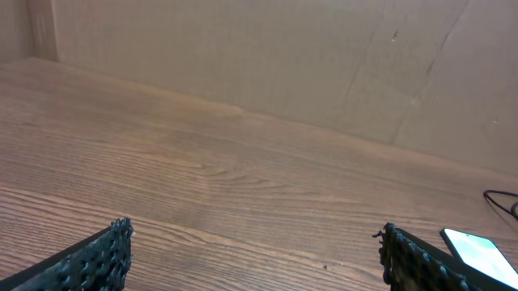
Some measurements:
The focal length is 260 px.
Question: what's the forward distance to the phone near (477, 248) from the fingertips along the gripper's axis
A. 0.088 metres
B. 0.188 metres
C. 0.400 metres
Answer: B.

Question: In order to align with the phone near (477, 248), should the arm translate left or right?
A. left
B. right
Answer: B.

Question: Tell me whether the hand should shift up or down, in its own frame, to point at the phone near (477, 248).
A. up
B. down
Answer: B.

